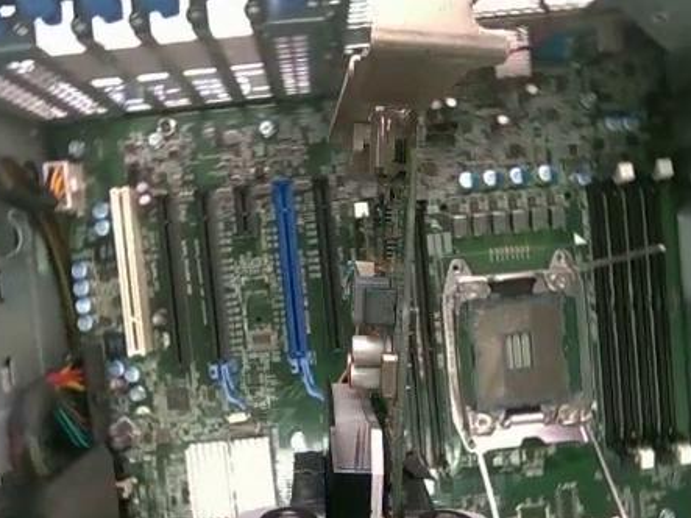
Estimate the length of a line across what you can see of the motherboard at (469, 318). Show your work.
True size ≈ 30.7 cm
Opposite edges: (106, 363), (681, 293)
Size in pixels = √((681 − 106)² + (363 − 293)²) = 579 px
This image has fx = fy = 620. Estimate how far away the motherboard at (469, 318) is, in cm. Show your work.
Distance from the camera = focal length × true size / size in pixels = 620 × 30.7 / 579 = 32.9 cm
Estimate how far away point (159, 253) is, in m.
0.319
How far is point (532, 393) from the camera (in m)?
0.325
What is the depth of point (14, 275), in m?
0.280
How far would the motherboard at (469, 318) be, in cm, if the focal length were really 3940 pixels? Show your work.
Distance from the camera = focal length × true size / size in pixels = 3940 × 30.7 / 579 = 208.9 cm
